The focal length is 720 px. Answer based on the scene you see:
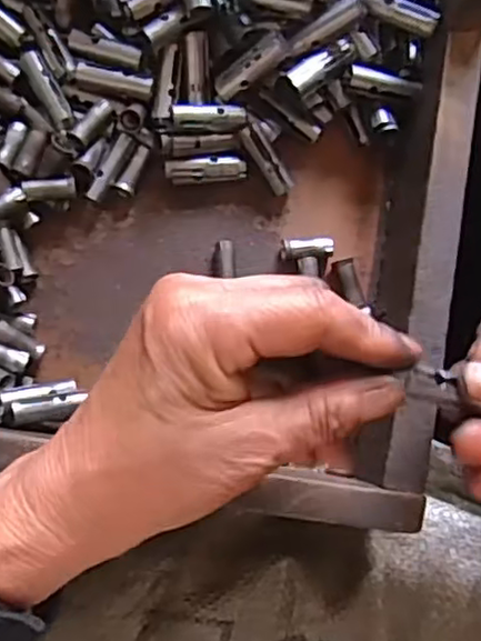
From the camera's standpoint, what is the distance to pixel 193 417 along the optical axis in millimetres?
215

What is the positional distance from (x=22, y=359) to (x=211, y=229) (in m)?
0.111

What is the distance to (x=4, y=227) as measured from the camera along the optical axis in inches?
13.14

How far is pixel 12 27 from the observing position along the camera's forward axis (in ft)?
1.108

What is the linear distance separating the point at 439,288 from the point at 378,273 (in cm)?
5.5

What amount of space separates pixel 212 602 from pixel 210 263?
0.528 ft

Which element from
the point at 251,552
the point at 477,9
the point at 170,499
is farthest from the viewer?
the point at 251,552

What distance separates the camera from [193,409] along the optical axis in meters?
0.216

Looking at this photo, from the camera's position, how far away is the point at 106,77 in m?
0.342

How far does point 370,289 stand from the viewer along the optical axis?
36.1 cm

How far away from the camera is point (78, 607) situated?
33.4cm

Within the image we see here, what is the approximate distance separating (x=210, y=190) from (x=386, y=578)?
0.672ft

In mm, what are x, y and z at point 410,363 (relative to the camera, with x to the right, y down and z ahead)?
(56, 14, 240)

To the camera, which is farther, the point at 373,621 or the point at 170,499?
the point at 373,621

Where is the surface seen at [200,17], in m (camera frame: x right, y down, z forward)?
(-0.019, -0.141, 0.335)

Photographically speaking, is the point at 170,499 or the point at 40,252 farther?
the point at 40,252

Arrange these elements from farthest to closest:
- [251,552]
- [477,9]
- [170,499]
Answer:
1. [251,552]
2. [477,9]
3. [170,499]

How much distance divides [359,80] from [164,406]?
0.666 ft

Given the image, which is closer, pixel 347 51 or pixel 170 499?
pixel 170 499

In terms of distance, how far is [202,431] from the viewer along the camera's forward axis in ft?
0.709

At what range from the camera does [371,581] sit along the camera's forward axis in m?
0.343

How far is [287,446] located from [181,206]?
170mm

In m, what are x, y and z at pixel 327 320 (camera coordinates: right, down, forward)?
(0.026, 0.000, 0.220)
